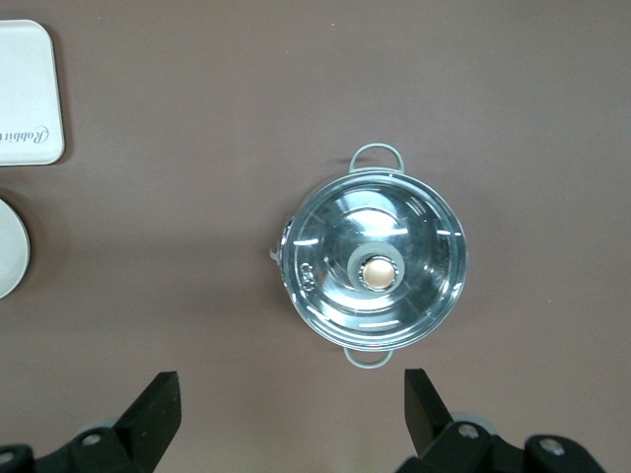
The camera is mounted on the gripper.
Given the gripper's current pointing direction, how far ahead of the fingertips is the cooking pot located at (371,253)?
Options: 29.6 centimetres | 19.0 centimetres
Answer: 29.6 centimetres
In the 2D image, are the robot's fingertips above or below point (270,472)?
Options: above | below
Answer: above
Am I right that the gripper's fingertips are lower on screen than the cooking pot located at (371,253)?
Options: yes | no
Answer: yes
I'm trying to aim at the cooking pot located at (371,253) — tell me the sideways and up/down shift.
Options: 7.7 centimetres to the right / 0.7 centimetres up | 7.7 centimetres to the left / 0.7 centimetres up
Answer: 7.7 centimetres to the right / 0.7 centimetres up
